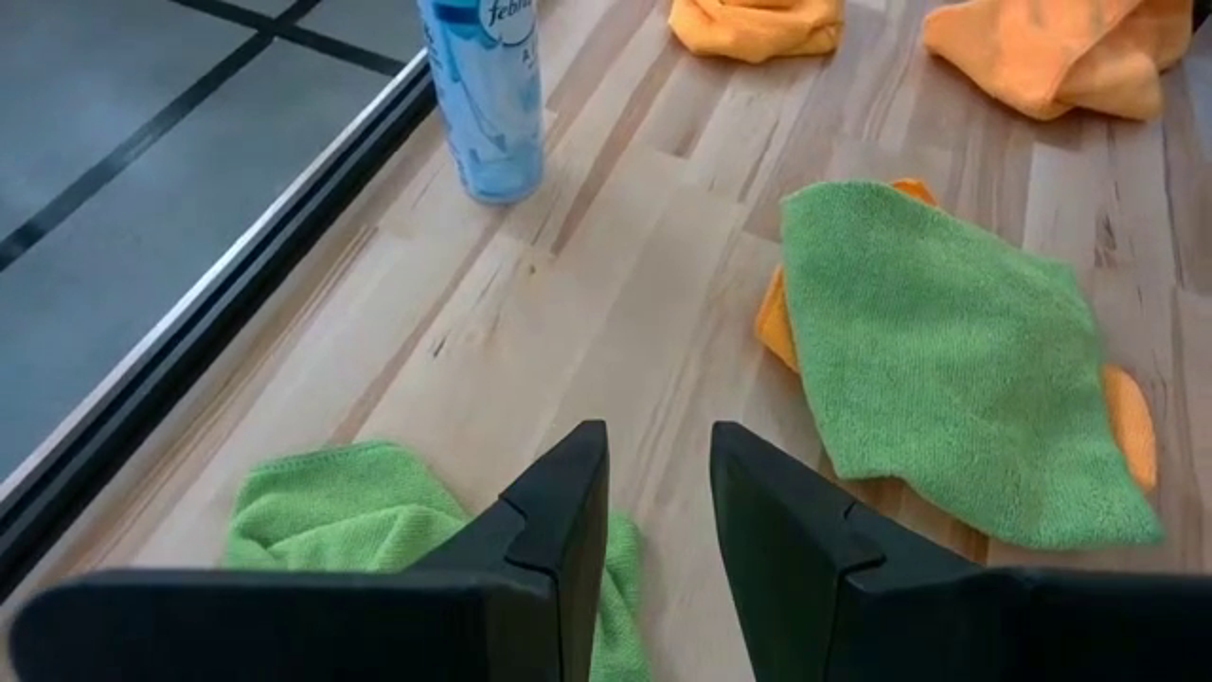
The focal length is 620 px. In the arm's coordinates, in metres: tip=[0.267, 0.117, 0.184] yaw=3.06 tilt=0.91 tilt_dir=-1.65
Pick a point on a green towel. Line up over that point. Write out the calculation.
Green towel: pixel (944, 328)
Spot straight below the gripper: (636, 618)
Error right in the picture: about 0.151 m
Error up in the picture: about 0.125 m
Picture right, in the arm's axes = (cos(yaw), sin(yaw)) = (cos(3.06), sin(3.06)) = (-0.997, 0.082)
Picture up, in the arm's axes = (-sin(yaw), cos(yaw)) = (-0.082, -0.997)
Move = error right * picture right + error up * picture up = 0.151 * (-0.997, 0.082) + 0.125 * (-0.082, -0.997) = (-0.161, -0.112) m
Target = tip + move = (0.267, 0.117) + (-0.161, -0.112) = (0.106, 0.005) m
Length of the move = sqrt((-0.161)^2 + (-0.112)^2) = 0.196 m
Lined up before the move (within 0.02 m)? 0.196 >= 0.02, so no
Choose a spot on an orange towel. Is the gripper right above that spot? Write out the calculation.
Orange towel: pixel (771, 324)
Spot straight below the gripper: (636, 618)
Error right in the picture: about 0.076 m
Error up in the picture: about 0.148 m
Picture right, in the arm's axes = (cos(yaw), sin(yaw)) = (cos(3.06), sin(3.06)) = (-0.997, 0.082)
Picture up, in the arm's axes = (-sin(yaw), cos(yaw)) = (-0.082, -0.997)
Move = error right * picture right + error up * picture up = 0.076 * (-0.997, 0.082) + 0.148 * (-0.082, -0.997) = (-0.088, -0.141) m
Target = tip + move = (0.267, 0.117) + (-0.088, -0.141) = (0.179, -0.024) m
Length of the move = sqrt((-0.088)^2 + (-0.141)^2) = 0.166 m
Lined up (within 0.02 m)? 0.166 >= 0.02, so no
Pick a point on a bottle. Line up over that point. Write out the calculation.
Bottle: pixel (481, 31)
Spot straight below the gripper: (636, 618)
Error right in the picture: about -0.073 m
Error up in the picture: about 0.241 m
Picture right, in the arm's axes = (cos(yaw), sin(yaw)) = (cos(3.06), sin(3.06)) = (-0.997, 0.082)
Picture up, in the arm's axes = (-sin(yaw), cos(yaw)) = (-0.082, -0.997)
Move = error right * picture right + error up * picture up = -0.073 * (-0.997, 0.082) + 0.241 * (-0.082, -0.997) = (0.053, -0.246) m
Target = tip + move = (0.267, 0.117) + (0.053, -0.246) = (0.320, -0.129) m
Length of the move = sqrt(0.053^2 + (-0.246)^2) = 0.252 m
Lined up before the move (within 0.02 m)? 0.252 >= 0.02, so no
